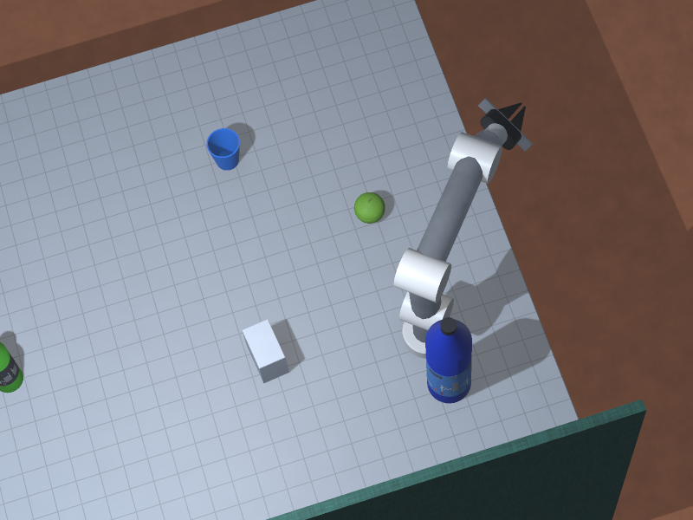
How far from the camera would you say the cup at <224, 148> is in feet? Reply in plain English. Estimated at 11.9 feet.
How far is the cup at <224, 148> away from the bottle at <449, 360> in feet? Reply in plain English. Approximately 2.5 feet.
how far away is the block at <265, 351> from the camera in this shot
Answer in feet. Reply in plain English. It's 11.0 feet away.
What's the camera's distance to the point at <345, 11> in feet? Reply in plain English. Somewhere near 12.4 feet.
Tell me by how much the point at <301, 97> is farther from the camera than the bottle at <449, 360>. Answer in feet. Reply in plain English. Around 1.7 feet, I think.
